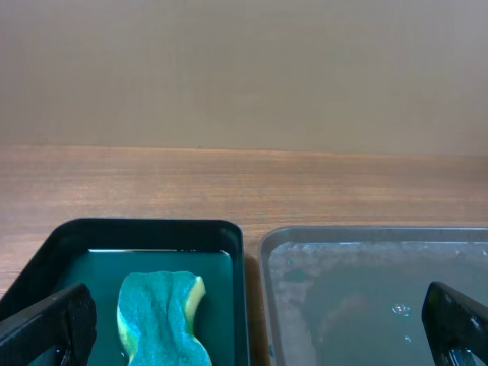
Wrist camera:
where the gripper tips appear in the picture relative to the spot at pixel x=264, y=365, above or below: above
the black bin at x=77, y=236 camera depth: 0.338m
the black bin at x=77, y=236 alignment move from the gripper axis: left 0.188m, down 0.125m
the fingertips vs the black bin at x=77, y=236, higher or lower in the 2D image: lower
